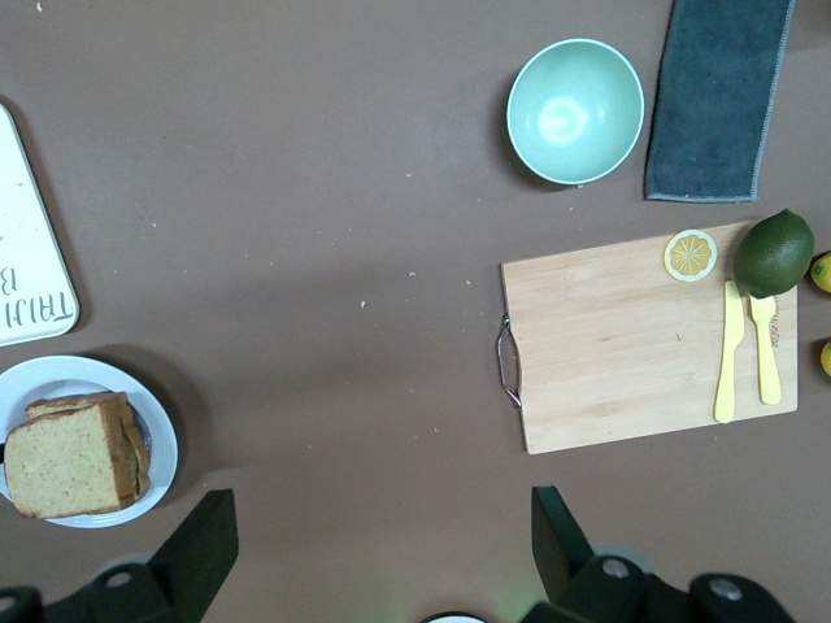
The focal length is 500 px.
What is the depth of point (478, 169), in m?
0.55
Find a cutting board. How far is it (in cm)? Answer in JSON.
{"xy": [618, 340], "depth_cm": 57.8}
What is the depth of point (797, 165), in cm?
54.8
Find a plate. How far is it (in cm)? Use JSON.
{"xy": [59, 375], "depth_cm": 56.9}
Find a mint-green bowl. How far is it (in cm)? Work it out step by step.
Pixel: (575, 103)
Edges: (527, 63), (622, 159)
Size in the image = √((622 - 527)² + (159 - 63)²) = 135 px
Real size ≈ 13.3 cm
Depth = focal length · real size / size in the image = 500 · 13.3 / 135 = 49.3 cm
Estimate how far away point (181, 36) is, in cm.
51.6
